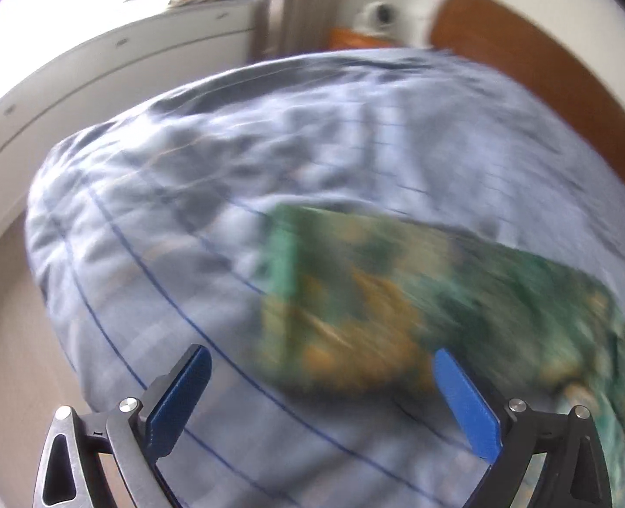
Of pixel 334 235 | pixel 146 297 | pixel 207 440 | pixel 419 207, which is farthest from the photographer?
pixel 419 207

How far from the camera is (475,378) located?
7.6 centimetres

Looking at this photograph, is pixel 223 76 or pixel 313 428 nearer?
pixel 313 428

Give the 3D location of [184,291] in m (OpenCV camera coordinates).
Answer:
(-0.089, 0.025, 0.170)

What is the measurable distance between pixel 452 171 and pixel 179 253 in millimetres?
359

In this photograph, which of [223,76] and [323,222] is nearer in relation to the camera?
[323,222]

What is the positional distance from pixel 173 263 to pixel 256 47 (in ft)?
6.59

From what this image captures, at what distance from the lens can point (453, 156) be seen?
1.204 feet

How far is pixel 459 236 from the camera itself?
227 mm

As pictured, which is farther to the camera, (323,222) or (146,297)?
(323,222)

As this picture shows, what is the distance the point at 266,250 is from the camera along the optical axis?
0.21 m

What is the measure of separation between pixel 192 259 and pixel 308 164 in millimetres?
156

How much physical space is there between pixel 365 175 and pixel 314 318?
183 millimetres

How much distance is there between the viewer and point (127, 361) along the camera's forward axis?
0.13m

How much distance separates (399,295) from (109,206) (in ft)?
0.81

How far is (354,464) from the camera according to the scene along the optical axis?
0.14 meters

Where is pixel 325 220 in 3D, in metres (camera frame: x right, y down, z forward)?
(0.010, -0.026, 0.206)

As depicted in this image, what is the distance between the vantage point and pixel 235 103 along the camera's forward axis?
1.053 feet

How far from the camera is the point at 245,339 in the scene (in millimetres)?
168

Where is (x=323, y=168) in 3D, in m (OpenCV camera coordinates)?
(0.011, -0.092, 0.276)

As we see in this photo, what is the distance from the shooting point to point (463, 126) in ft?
1.51

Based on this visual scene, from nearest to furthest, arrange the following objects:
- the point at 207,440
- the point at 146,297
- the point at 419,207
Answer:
the point at 207,440
the point at 146,297
the point at 419,207

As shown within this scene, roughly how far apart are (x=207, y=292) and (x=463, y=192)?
0.33 meters
